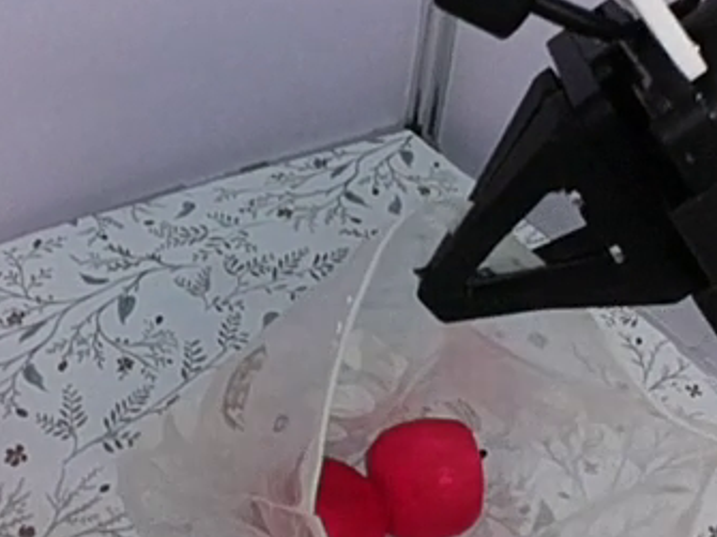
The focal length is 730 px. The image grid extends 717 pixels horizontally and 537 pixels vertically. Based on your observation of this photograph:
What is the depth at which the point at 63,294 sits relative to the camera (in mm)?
561

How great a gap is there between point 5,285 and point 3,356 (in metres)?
0.082

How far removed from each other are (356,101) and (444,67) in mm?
109

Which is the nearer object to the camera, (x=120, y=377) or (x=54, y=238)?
(x=120, y=377)

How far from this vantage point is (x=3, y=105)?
1.795 ft

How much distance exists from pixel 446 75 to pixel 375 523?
1.844 ft

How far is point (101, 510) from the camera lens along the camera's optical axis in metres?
0.421

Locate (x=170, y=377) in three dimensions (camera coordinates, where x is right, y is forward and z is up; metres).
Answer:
(-0.135, 0.510, -0.079)

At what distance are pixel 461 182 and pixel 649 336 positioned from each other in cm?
25.2

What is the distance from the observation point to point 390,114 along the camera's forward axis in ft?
2.689

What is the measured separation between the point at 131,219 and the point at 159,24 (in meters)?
0.176

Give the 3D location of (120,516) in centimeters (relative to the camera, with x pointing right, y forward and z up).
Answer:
(-14.7, 41.9, -15.4)

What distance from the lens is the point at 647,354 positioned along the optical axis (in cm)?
56.4

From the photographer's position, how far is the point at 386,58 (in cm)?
76.9

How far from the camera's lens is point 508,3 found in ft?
0.527

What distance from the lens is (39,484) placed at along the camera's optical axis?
16.87 inches

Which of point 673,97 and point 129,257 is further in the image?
point 129,257

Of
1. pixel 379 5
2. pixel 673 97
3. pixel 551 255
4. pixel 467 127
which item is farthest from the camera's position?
pixel 467 127

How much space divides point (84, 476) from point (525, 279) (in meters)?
0.347

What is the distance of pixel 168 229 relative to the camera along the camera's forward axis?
0.634m

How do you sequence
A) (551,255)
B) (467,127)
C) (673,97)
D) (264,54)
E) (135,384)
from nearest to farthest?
(673,97)
(551,255)
(135,384)
(264,54)
(467,127)

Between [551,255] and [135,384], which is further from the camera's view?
[135,384]

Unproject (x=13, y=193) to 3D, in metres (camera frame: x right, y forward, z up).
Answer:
(-0.307, 0.599, 0.064)
